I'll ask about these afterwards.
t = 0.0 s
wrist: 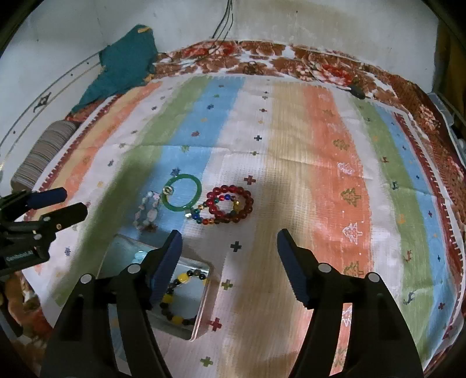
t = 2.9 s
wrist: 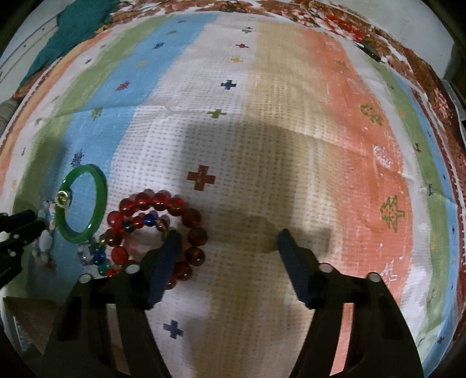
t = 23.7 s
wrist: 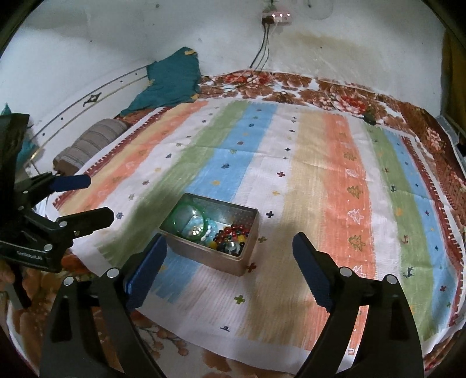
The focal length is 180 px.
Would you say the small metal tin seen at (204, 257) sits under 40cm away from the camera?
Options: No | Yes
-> Yes
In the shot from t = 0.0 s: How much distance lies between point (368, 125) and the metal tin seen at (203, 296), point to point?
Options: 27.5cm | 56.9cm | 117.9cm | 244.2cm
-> 56.9cm
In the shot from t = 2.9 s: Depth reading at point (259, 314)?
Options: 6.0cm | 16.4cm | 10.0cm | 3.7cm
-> 10.0cm
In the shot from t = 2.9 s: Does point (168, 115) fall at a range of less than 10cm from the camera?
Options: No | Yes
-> No
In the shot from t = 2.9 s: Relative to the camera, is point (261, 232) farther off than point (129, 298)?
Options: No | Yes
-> Yes
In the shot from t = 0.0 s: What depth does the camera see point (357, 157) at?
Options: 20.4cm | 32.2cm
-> 32.2cm
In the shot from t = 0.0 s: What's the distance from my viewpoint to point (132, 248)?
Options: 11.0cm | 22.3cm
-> 22.3cm
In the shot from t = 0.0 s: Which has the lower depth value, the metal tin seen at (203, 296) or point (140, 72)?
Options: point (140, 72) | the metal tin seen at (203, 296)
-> the metal tin seen at (203, 296)
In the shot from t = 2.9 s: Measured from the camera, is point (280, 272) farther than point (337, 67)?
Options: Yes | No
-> No
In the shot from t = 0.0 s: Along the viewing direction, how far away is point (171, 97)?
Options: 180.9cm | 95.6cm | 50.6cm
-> 50.6cm
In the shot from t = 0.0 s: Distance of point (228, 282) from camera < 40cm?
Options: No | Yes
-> Yes
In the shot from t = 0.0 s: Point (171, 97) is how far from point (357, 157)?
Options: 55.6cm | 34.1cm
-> 55.6cm
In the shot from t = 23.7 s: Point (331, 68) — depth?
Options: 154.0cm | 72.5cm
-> 72.5cm
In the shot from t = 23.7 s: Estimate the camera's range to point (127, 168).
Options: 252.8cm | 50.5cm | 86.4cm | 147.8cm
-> 50.5cm
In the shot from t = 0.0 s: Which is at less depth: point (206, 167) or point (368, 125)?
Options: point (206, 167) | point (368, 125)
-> point (206, 167)
